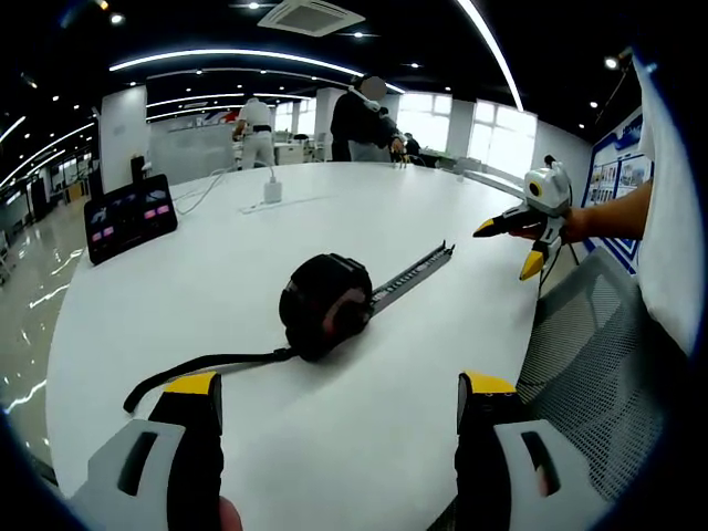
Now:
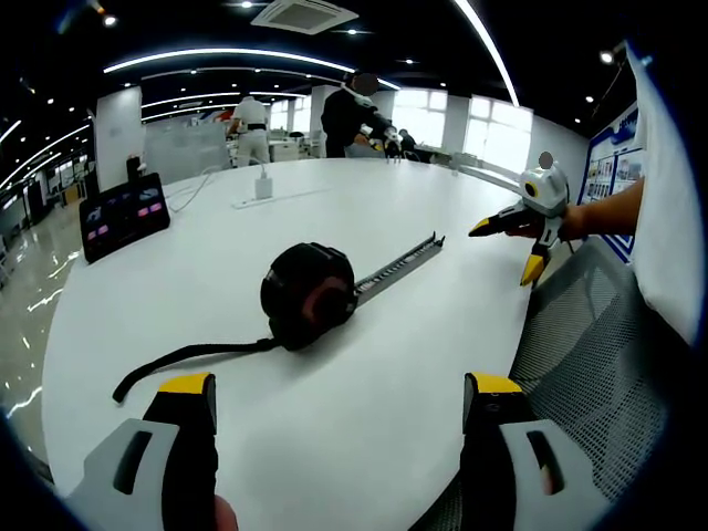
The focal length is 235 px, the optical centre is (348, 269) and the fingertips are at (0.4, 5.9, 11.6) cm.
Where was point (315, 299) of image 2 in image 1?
[335, 311]
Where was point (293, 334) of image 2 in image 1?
[310, 345]
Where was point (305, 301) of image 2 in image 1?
[327, 313]
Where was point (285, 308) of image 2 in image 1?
[306, 319]
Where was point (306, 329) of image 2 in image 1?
[325, 340]
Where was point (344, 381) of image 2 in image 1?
[360, 390]
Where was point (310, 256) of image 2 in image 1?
[332, 268]
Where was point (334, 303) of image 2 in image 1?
[353, 315]
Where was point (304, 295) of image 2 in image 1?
[326, 308]
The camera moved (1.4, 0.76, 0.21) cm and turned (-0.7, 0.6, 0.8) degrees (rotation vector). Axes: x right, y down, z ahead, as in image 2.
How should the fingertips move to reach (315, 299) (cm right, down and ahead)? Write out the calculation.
Match in image 1: (335, 311)
Lens distortion: small
With the camera's turn undone = (335, 311) rotated by (0.7, -0.6, -0.8) degrees = (333, 308)
Shift in x = 333 - 315 = 18 px
Pixels from centre = 333 - 348 = -15 px
Depth = (focal length * move right - pixels from centre * move ahead) / shift = (235 * 1.4 - (-15) * 0.21) / 18 = (329 - (-3.15)) / 18 = 332.15 / 18 = 18.5 cm
Right of the camera = (x - centre x) * depth / focal length = (315 - 348) * 18.5 / 235 = -2.6 cm
Down from the camera = (y - centre y) * depth / focal length = (299 - 269) * 18.5 / 235 = 2.4 cm
From the fingertips = (right, down, depth) - fingertips = (-2.6, 2.4, 18.5) - (0.4, 5.9, 11.6) = (-3.0, -3.5, 6.9) cm
Would the fingertips close on that exact spot? no
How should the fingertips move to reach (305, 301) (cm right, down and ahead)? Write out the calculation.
Match in image 1: (327, 313)
Lens distortion: small
With the camera's turn undone = (327, 313) rotated by (0.7, -0.6, -0.8) degrees = (325, 310)
Shift in x = 325 - 305 = 20 px
Pixels from centre = 325 - 348 = -23 px
Depth = (focal length * move right - pixels from centre * move ahead) / shift = (235 * 1.4 - (-23) * 0.21) / 20 = (329 - (-4.83)) / 20 = 333.83 / 20 = 16.7 cm
Right of the camera = (x - centre x) * depth / focal length = (305 - 348) * 16.7 / 235 = -3.1 cm
Down from the camera = (y - centre y) * depth / focal length = (301 - 269) * 16.7 / 235 = 2.3 cm
From the fingertips = (right, down, depth) - fingertips = (-3.1, 2.3, 16.7) - (0.4, 5.9, 11.6) = (-3.5, -3.6, 5.1) cm
Would the fingertips close on that exact spot? no
